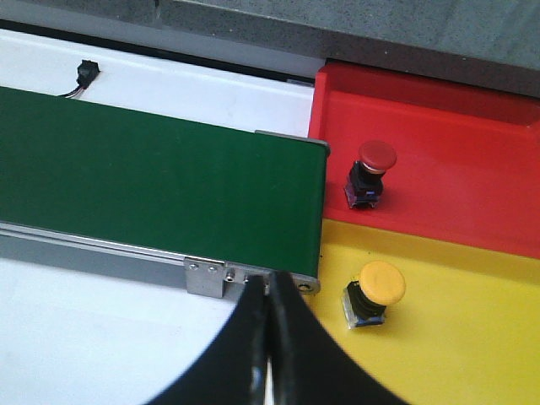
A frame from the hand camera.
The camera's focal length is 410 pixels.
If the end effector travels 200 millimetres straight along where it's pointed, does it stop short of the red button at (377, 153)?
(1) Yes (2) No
(1)
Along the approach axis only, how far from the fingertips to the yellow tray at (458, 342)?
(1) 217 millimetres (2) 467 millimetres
(1)
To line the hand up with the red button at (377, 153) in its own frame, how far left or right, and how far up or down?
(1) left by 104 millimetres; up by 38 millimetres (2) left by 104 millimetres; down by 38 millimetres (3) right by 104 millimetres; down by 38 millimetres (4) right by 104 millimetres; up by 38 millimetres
(3)
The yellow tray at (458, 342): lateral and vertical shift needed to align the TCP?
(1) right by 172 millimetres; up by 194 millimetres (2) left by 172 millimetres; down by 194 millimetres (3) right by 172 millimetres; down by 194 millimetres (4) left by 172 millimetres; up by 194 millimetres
(3)
